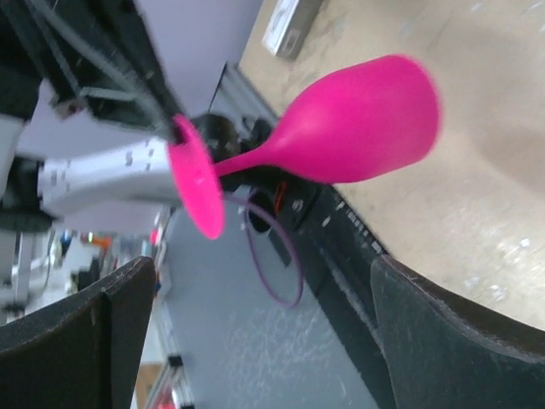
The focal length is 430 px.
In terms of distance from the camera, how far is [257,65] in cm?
71.2

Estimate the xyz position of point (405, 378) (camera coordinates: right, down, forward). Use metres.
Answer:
(0.036, 0.047, 0.113)

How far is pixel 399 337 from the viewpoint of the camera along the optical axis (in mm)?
118

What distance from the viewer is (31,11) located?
0.773 ft

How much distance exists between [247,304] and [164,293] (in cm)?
35.0

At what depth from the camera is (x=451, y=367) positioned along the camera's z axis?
85 millimetres

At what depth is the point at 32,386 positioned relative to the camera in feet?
0.229

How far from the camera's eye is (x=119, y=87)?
0.817ft

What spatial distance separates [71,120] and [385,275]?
76.4 cm

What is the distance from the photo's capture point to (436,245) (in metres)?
0.389

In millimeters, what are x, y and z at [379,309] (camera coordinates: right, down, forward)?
(35, 34, 139)

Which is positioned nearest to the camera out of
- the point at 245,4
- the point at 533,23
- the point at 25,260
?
the point at 533,23

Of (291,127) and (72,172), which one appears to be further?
(72,172)

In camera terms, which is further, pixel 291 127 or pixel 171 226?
pixel 171 226

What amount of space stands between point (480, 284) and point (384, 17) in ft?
0.993

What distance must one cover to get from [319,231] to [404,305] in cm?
41.0

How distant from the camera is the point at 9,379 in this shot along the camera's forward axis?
0.209 feet

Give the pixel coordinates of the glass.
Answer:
[355, 122]
